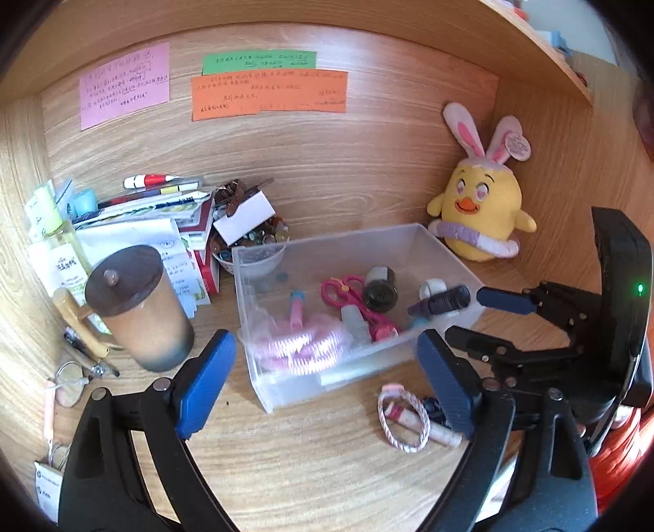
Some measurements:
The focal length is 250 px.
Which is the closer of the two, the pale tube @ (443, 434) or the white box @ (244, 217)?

The pale tube

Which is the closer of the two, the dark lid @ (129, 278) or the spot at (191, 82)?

The dark lid @ (129, 278)

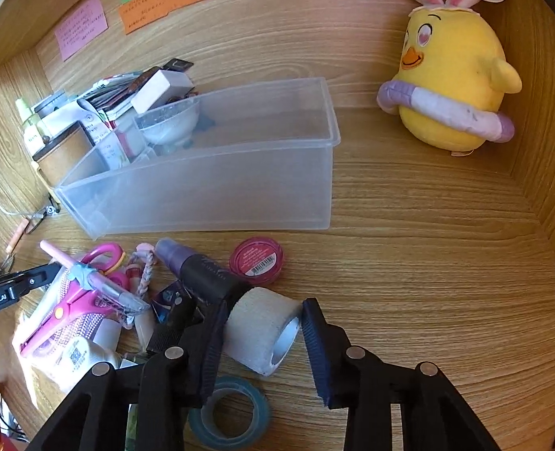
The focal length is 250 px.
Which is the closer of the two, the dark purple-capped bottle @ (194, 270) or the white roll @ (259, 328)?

The white roll

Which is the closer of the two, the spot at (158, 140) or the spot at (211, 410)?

The spot at (211, 410)

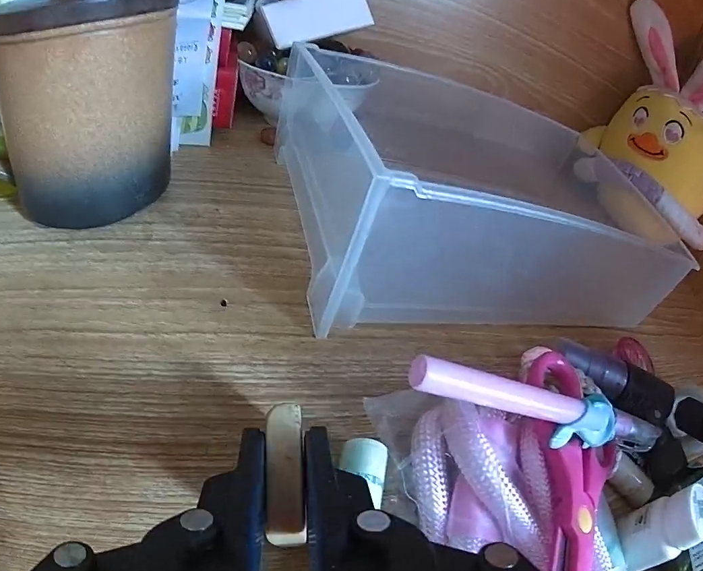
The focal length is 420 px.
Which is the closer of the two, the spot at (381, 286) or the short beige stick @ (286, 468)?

The short beige stick @ (286, 468)

